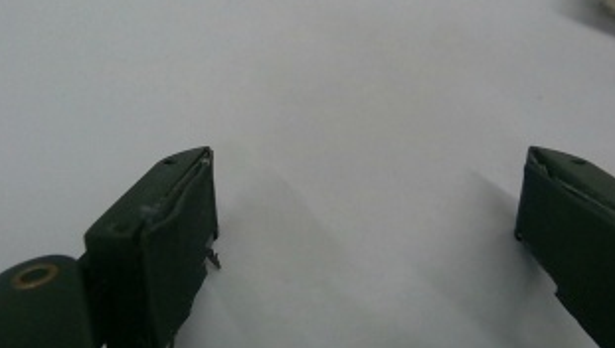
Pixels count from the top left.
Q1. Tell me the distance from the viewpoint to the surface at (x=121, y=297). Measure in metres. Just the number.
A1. 0.07

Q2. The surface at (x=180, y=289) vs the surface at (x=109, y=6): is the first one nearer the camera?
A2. Yes

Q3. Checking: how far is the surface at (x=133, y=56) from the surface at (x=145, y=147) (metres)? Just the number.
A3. 0.03

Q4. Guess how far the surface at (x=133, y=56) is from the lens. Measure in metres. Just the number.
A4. 0.13

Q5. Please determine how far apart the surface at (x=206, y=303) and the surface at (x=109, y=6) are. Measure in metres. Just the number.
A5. 0.11

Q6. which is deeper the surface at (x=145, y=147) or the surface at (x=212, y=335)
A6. surface at (x=145, y=147)

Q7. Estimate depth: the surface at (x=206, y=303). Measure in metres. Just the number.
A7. 0.10

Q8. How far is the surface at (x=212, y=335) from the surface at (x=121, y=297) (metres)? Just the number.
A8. 0.04

